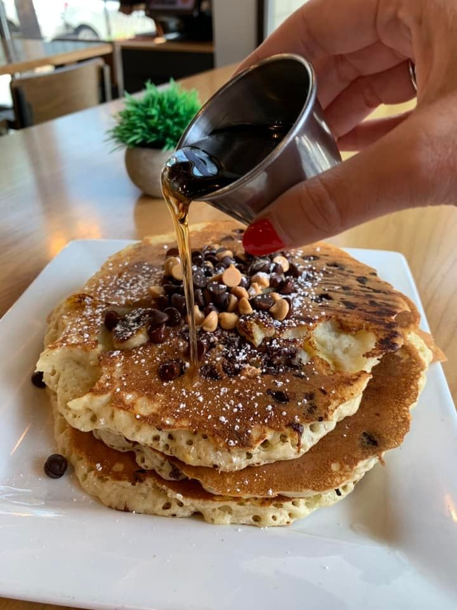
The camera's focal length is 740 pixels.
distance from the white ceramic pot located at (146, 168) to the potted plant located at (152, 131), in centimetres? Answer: 4.1 cm.
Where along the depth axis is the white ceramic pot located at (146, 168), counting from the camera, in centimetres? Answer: 75.5 cm.
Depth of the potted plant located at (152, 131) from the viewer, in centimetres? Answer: 73.0 cm.
